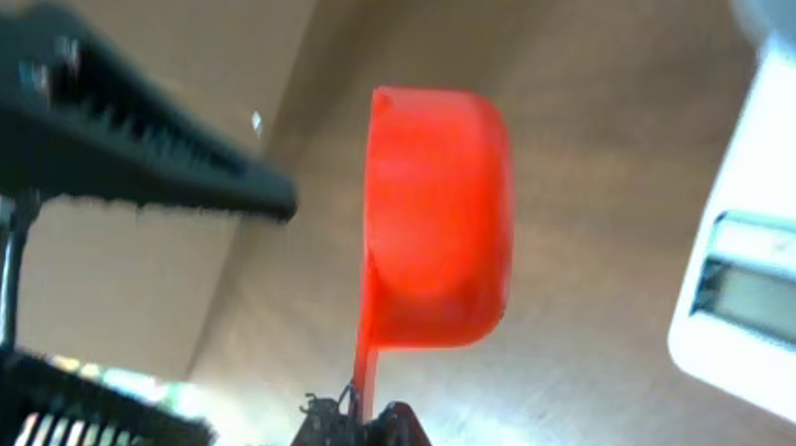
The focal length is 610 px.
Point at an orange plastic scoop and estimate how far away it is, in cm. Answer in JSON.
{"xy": [439, 164], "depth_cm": 9.9}
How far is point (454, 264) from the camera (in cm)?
9.6
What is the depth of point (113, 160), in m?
0.121
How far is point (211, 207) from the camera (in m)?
0.136
